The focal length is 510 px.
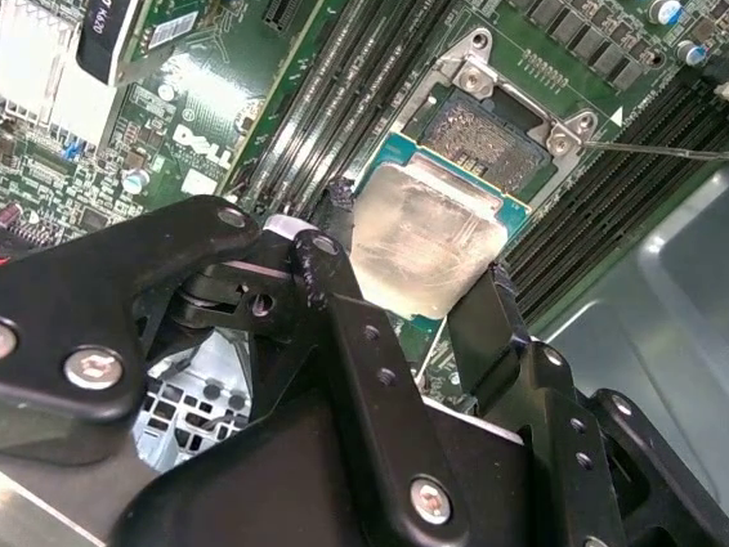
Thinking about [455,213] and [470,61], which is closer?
[455,213]

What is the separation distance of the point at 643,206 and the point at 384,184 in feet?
0.485

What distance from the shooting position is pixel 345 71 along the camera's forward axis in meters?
0.198

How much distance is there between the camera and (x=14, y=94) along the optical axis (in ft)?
0.666

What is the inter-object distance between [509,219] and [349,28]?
100 millimetres

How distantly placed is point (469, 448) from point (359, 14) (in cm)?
16.2

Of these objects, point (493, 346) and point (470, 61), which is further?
point (470, 61)

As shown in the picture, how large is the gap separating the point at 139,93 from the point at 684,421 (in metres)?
0.244

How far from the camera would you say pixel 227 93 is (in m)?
0.208

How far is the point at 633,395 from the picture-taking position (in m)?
0.202

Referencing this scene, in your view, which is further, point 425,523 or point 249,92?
point 249,92

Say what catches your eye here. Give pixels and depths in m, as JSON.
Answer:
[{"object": "cpu", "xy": [426, 240], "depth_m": 0.141}, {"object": "thin locking lever", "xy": [670, 151], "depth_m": 0.206}]

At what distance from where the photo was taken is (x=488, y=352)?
12.9 centimetres

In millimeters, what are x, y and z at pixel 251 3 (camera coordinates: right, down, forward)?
(-41, -99, 189)

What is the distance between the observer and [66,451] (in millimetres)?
58

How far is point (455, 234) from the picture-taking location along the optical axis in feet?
0.459

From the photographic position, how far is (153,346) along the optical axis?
0.092m

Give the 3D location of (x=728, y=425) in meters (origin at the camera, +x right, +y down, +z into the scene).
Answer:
(0.121, 0.051, 0.164)
